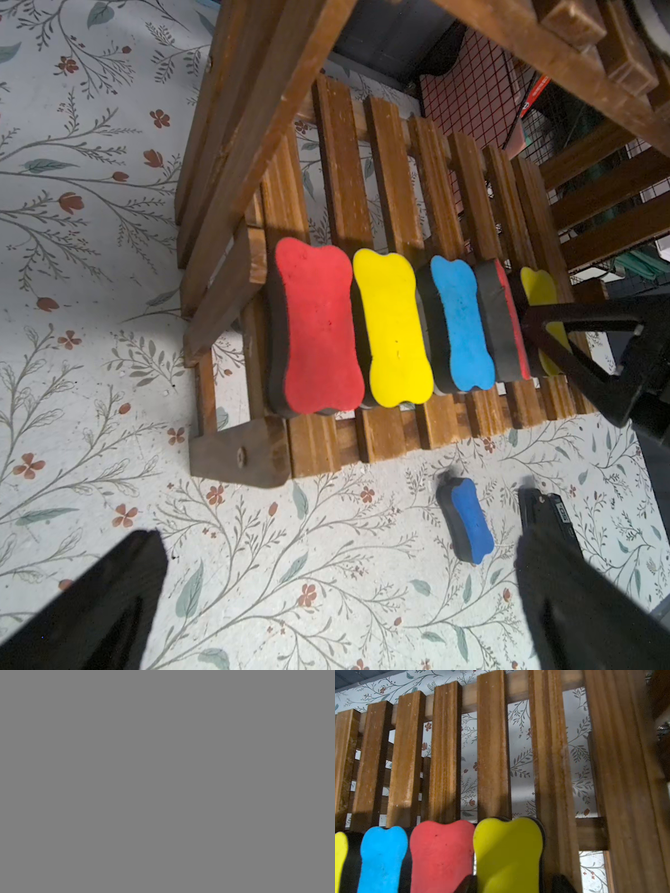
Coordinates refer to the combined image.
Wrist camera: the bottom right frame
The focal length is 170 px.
To face the yellow eraser at column 508, row 845 head-on, the hand should translate 1 centimeter to the left and 2 centimeters up.
